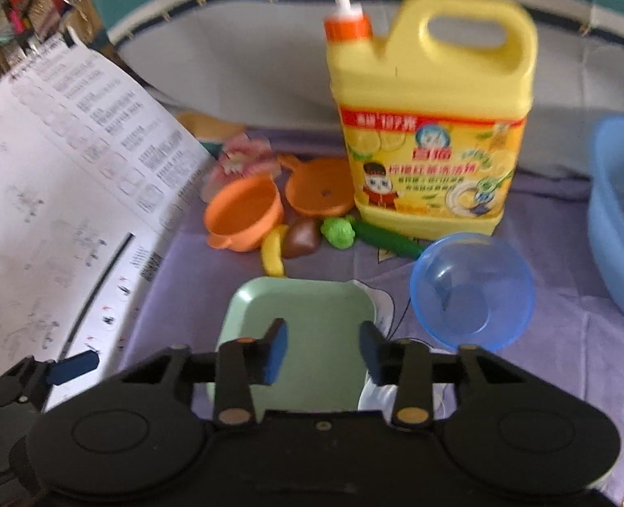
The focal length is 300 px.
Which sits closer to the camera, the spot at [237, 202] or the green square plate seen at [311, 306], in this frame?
The green square plate seen at [311, 306]
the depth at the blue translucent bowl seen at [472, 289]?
About 251 millimetres
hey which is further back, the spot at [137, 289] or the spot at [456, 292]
The spot at [137, 289]
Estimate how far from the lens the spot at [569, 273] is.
About 223 millimetres
